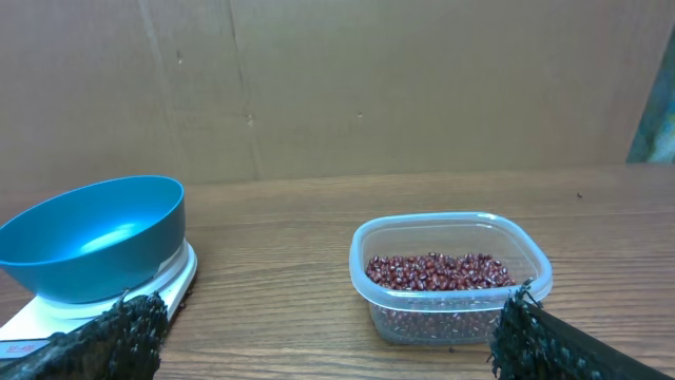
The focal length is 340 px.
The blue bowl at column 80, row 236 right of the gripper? no
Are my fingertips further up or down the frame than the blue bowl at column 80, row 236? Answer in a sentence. The fingertips are further down in the frame.
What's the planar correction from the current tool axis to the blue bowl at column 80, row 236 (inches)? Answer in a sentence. Shift 11.5 inches to the left and 5.5 inches down.
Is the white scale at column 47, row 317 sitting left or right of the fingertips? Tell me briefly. Left!
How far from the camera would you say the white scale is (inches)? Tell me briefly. Roughly 12.7 inches.
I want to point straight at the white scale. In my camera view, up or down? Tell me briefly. Down, toward the white scale.
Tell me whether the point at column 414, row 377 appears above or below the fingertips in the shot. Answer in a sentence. In the shot, the point at column 414, row 377 is below the fingertips.
